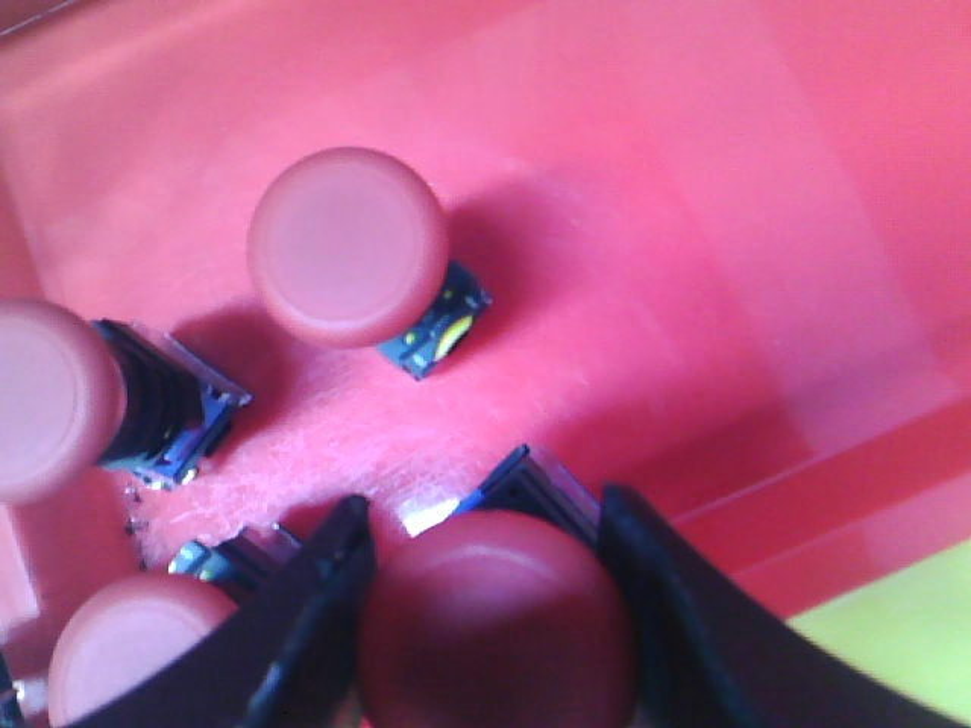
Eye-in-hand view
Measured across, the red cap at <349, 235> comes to 38 mm.
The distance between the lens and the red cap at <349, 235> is 140 mm.
